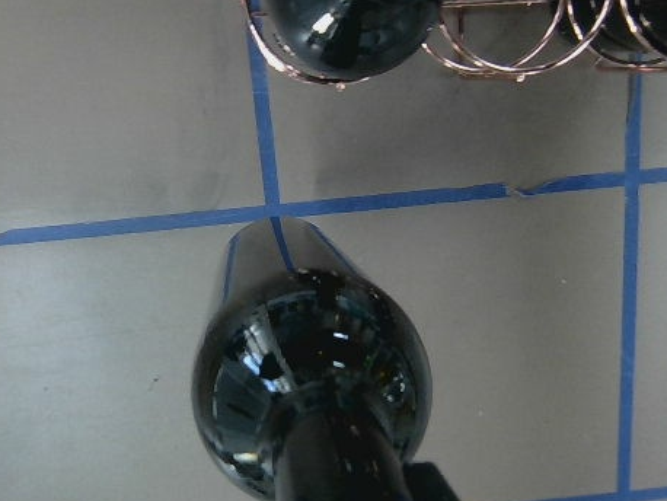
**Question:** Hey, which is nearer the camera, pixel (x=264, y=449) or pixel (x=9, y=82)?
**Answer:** Pixel (x=264, y=449)

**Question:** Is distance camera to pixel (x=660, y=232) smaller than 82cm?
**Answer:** Yes

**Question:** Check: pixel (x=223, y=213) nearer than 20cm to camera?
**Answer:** No

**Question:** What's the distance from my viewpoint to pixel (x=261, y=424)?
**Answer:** Roughly 17.8cm

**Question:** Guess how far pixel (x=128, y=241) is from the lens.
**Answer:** Roughly 43.7cm

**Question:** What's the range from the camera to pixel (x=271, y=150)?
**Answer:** Roughly 43.2cm

